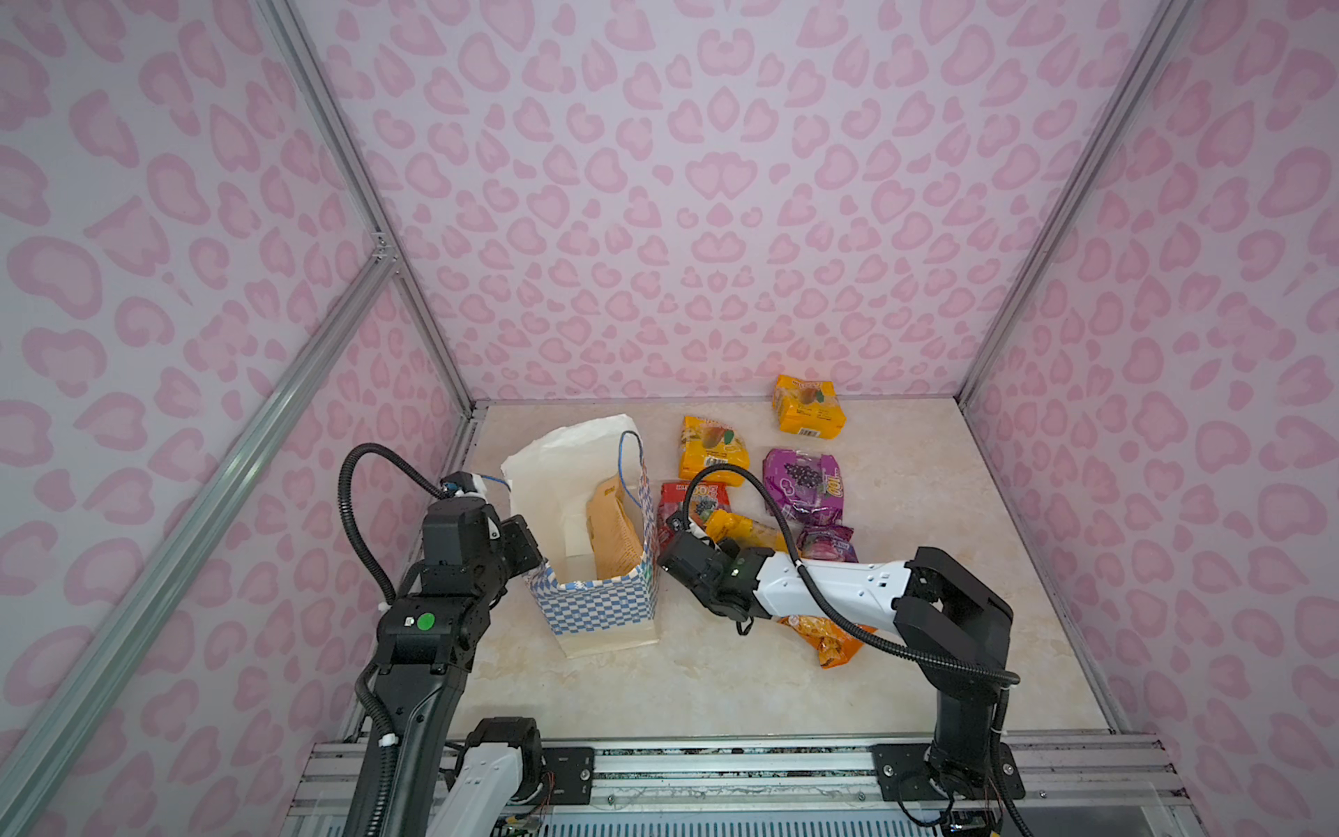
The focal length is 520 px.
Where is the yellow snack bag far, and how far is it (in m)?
(802, 406), 1.109 m
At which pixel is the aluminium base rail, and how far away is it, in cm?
(844, 786), 74.5 cm
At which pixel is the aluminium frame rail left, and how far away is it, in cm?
(284, 19), 68.4 cm
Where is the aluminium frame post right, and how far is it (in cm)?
(1171, 14), 70.0 cm
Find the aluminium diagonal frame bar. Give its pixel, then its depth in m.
(175, 568), 0.532 m
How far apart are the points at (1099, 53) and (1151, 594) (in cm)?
80.5
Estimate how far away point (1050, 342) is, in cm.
99.5
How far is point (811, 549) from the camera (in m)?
0.954
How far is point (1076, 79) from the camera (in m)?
0.780
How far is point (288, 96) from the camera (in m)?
0.724
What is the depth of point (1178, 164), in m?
0.730
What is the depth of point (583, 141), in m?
0.842
